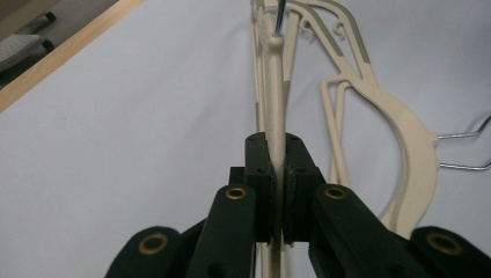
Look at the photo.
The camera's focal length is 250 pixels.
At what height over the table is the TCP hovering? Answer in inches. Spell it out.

four inches

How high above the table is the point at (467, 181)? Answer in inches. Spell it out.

zero inches

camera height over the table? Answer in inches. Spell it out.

eight inches

